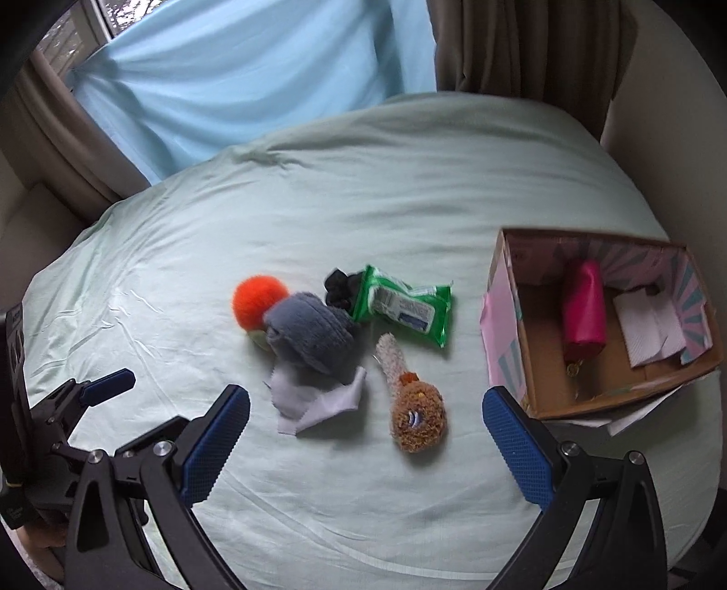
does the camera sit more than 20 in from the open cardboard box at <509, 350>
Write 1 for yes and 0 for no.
0
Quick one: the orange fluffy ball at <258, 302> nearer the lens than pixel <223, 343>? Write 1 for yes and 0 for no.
1
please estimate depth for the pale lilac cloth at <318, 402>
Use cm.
27.1 cm or so.
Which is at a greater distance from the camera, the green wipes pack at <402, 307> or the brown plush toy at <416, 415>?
The green wipes pack is further.
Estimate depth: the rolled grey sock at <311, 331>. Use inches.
Around 10.4 in.
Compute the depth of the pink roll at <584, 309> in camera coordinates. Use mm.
Close to 211 mm.
